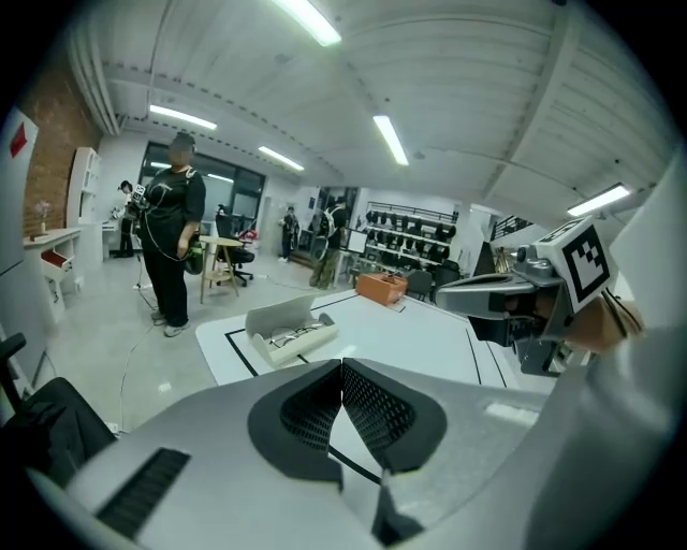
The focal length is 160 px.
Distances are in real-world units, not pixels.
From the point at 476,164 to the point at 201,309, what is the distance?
4491 millimetres

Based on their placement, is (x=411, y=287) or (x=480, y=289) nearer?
(x=480, y=289)

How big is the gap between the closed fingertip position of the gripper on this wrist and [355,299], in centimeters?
48.7

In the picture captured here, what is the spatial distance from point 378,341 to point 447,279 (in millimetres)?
3038

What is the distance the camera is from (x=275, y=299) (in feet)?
7.224

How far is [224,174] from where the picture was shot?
134.04 inches

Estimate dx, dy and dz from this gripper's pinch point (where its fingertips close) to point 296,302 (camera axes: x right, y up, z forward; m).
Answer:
(-0.103, -0.001, 0.218)

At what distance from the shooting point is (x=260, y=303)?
1958 millimetres

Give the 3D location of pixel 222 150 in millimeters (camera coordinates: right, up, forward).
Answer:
(-3109, 3268, 2997)

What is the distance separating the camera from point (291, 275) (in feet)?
11.322

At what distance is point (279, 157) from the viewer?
2.989m

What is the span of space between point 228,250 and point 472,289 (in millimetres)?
2444

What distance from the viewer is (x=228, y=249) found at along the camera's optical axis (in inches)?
74.48

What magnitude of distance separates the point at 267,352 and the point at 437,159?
3595 millimetres

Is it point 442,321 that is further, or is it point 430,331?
point 442,321

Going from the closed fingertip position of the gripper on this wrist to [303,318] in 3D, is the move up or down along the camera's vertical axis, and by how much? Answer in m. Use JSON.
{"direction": "down", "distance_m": 0.042}

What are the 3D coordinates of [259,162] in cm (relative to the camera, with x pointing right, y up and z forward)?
(-244.5, 335.1, 388.5)

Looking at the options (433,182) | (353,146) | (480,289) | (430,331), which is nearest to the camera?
(480,289)

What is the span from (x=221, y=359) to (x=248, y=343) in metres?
0.056

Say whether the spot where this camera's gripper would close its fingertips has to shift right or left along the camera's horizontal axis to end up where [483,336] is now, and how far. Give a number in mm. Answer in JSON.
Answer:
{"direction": "right", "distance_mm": 171}

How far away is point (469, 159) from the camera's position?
192.9 centimetres

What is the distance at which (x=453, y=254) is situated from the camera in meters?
3.131

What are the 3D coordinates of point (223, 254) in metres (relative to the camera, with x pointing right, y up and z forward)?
(-1.619, 0.305, 1.917)

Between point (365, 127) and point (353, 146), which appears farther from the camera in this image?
point (353, 146)

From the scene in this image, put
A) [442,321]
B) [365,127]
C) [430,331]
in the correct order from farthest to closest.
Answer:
[365,127] → [442,321] → [430,331]

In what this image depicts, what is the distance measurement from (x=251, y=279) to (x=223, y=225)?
1034 mm

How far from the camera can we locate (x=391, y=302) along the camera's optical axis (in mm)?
630
